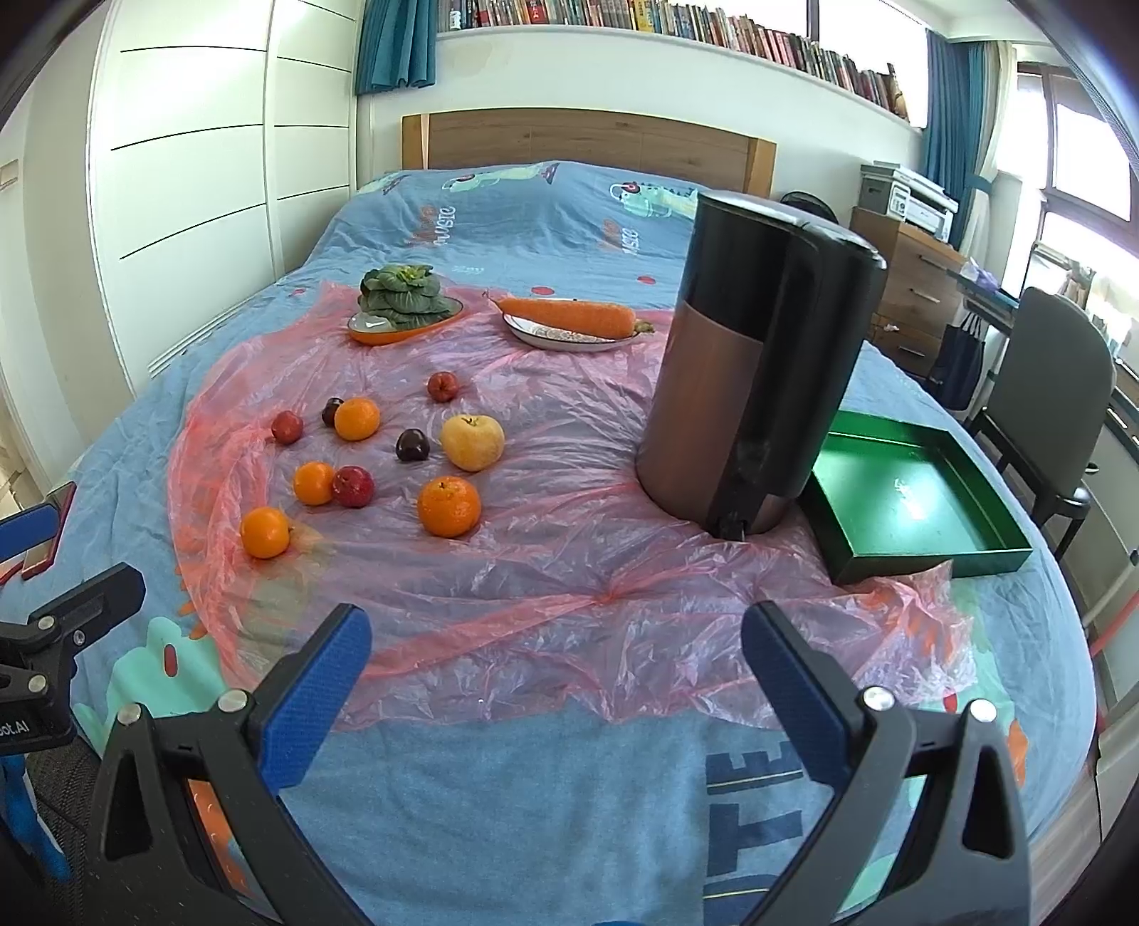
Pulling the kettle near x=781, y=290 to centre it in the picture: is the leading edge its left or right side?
Left.
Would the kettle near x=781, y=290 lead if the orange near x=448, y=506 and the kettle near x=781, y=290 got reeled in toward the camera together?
Yes.
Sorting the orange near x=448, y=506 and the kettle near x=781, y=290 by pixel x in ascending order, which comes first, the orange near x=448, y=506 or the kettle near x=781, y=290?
The orange.
